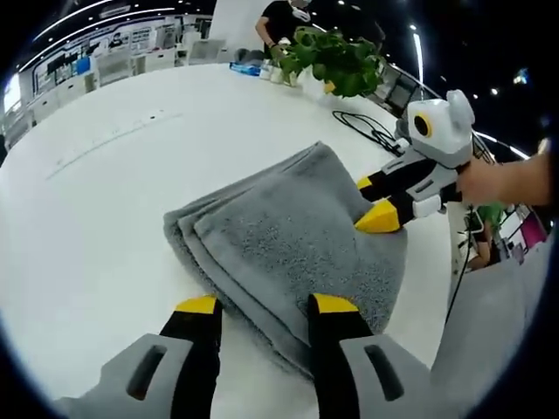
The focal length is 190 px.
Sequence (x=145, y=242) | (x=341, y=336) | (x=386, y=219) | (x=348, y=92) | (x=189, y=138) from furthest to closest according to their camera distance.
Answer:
(x=348, y=92) > (x=189, y=138) > (x=386, y=219) > (x=145, y=242) > (x=341, y=336)

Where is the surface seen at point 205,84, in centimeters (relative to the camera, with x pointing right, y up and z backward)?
(-20.2, 38.3, -42.5)

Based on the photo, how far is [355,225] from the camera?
0.543ft

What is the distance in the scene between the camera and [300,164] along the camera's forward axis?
0.177 metres

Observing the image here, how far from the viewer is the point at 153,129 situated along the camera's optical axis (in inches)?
9.15

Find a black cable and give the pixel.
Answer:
(367, 131)

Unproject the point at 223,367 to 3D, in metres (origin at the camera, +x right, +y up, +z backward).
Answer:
(-0.035, -0.108, -0.093)

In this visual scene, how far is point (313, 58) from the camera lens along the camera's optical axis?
1.305ft

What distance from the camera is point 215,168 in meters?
0.209

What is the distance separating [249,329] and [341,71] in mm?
618

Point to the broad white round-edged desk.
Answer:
(105,201)

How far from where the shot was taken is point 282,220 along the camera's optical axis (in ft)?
0.459

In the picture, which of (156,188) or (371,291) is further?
(156,188)

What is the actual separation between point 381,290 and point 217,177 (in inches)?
7.78

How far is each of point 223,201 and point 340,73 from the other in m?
0.535

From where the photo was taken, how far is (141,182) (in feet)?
0.551

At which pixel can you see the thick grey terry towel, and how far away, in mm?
[289, 236], 135 mm

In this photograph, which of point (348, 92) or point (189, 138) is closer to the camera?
point (189, 138)

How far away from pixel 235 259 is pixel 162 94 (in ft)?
1.540

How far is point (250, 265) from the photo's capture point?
11.9cm

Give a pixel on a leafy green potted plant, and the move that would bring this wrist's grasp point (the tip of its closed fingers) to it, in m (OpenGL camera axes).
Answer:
(335, 65), offset (0.187, 0.490, -0.275)
